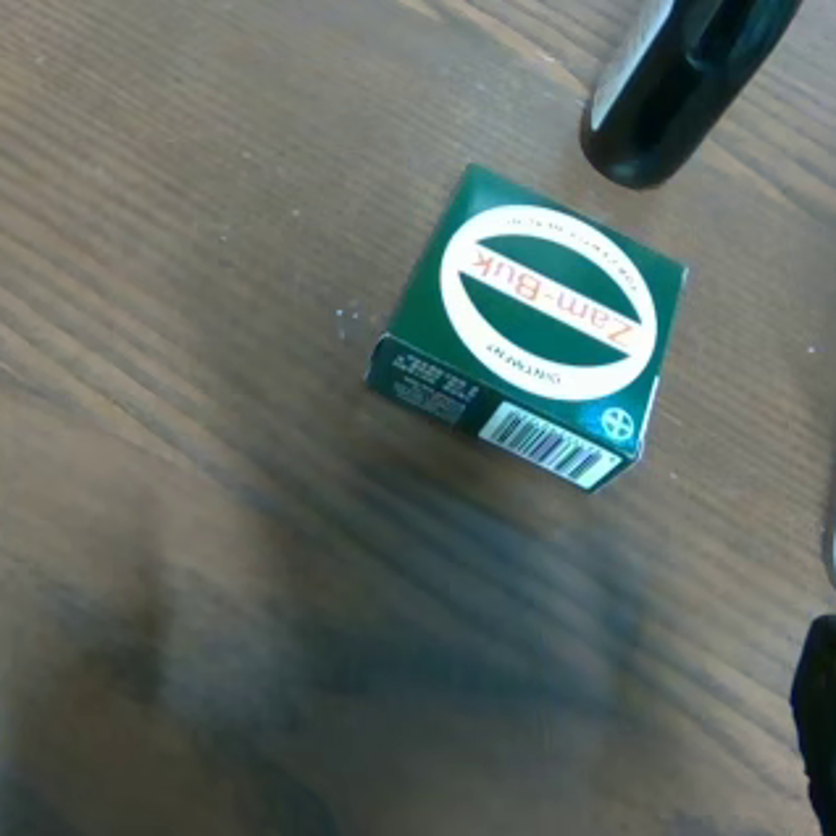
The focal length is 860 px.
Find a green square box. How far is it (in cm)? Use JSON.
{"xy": [527, 340], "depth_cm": 20.0}
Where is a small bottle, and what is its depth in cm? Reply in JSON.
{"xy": [719, 11], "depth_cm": 21.6}
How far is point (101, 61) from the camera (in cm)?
24.5
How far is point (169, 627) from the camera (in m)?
0.176
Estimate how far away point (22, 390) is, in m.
0.193
